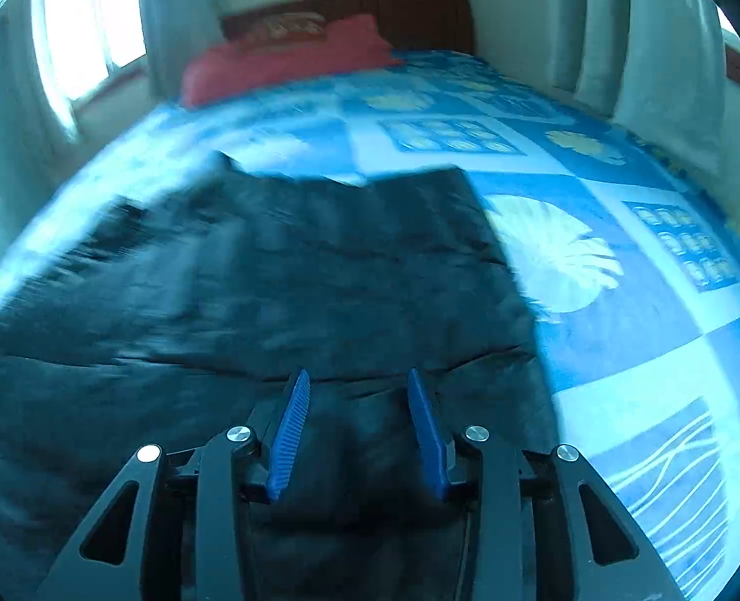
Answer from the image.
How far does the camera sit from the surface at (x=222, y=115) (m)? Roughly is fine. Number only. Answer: 0.63
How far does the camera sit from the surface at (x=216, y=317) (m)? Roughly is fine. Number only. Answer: 0.17
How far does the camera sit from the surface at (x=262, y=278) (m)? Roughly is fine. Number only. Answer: 0.18
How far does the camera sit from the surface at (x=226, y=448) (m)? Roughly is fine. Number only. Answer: 0.06
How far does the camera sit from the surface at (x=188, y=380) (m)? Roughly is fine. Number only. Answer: 0.14
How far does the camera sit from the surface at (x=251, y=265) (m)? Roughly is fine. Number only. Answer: 0.19
